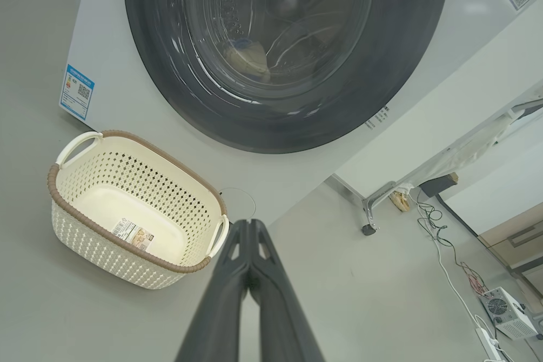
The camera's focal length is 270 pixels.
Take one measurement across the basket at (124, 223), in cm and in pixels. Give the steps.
True size ≈ 24.5 cm
Edges: (97, 265), (169, 156)
Size in pixels = √((169 − 97)² + (265 − 156)²) = 131 px
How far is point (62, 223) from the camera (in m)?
0.392
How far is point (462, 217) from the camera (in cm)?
349.4
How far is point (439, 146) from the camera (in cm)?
116.1
